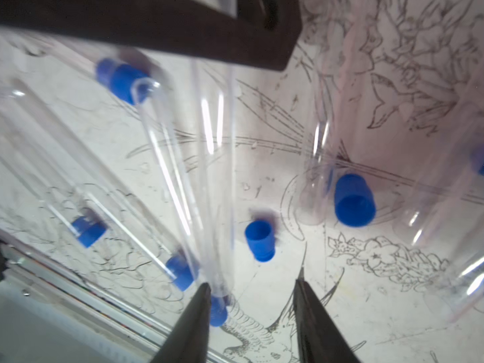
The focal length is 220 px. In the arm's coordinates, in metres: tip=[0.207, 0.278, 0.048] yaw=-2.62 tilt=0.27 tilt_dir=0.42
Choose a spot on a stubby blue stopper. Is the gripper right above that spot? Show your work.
Stubby blue stopper: pixel (260, 232)
Where the gripper would land: (269, 245)
Error right in the image ≈ -0.006 m
Error up in the image ≈ 0.004 m
Image right, in the arm's axes = (cos(yaw), sin(yaw)) = (cos(-2.62), sin(-2.62)) = (-0.867, -0.498)
Image up, in the arm's axes = (-sin(yaw), cos(yaw)) = (0.498, -0.867)
Move = error right × image right + error up × image up = -0.006 × (-0.867, -0.498) + 0.004 × (0.498, -0.867) = (0.007, 0.000) m
Goal = tip + move = (0.207, 0.278) + (0.007, 0.000) = (0.214, 0.278) m
Distance to move = √(0.007² + 0.000²) = 0.007 m
Lined up (within 0.02 m)? 0.007 < 0.02, so yes
